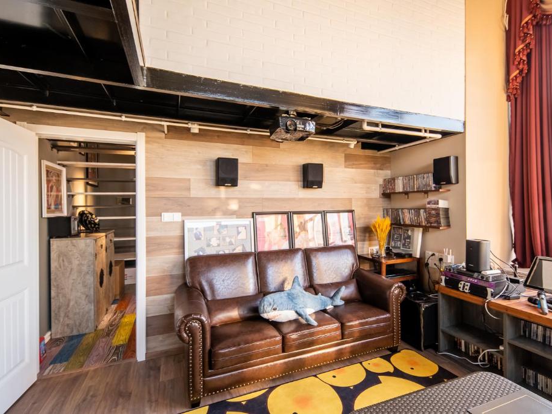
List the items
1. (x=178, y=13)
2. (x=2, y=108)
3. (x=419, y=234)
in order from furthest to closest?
(x=419, y=234) → (x=2, y=108) → (x=178, y=13)

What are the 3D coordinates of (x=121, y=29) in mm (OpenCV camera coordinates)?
(-714, -826, 1301)

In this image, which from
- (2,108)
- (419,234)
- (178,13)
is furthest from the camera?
(419,234)

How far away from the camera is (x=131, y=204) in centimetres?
562

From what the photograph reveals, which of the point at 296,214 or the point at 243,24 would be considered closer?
the point at 243,24

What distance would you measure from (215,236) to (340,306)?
151 cm

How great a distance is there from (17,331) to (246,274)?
5.96 ft

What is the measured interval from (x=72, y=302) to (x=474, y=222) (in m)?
4.57

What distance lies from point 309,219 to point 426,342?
70.6 inches

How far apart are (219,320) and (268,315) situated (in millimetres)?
457

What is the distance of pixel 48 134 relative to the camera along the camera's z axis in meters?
2.55

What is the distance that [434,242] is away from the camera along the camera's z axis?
10.3ft

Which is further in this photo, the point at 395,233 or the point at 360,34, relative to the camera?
the point at 395,233

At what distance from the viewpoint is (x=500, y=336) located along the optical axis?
2.46 m

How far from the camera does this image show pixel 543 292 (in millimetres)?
2018

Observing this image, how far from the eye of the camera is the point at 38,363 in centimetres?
247

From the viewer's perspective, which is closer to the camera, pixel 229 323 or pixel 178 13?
pixel 178 13

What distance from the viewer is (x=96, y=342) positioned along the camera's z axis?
3.09m

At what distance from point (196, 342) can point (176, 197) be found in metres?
1.47

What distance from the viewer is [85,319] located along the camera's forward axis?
330 centimetres

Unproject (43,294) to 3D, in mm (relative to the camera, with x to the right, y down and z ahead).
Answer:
(-2526, 961, 3103)

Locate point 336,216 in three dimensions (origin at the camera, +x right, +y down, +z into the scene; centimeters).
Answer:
(80, 13, 349)

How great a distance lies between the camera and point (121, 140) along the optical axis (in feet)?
8.94
